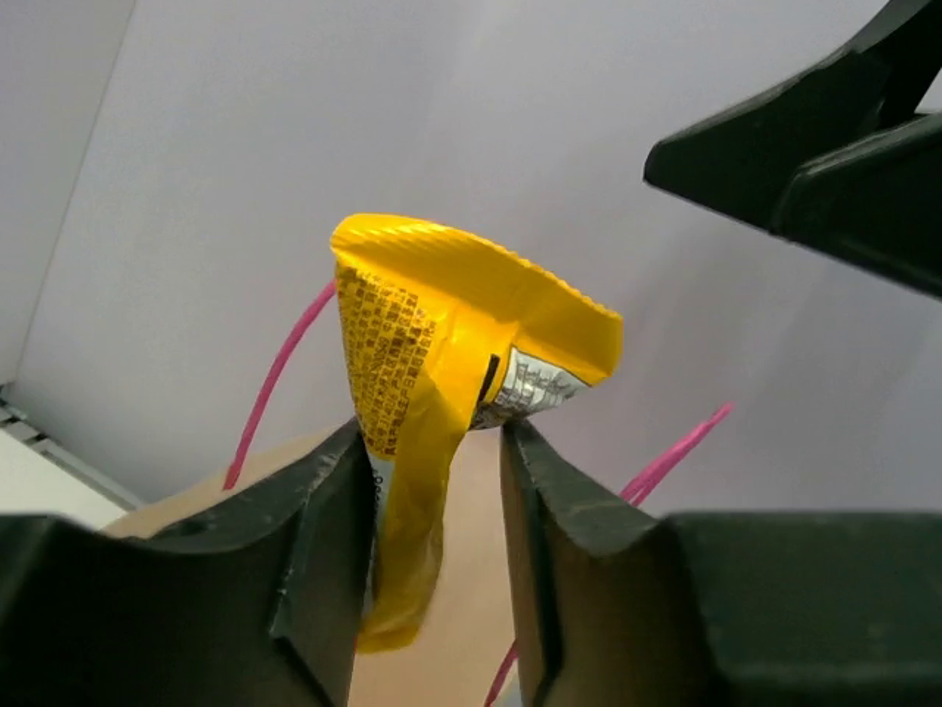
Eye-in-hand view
How far are you from the yellow packet near column 465, row 338? Measure from the fingertips. Round it. Spell it out. Four centimetres
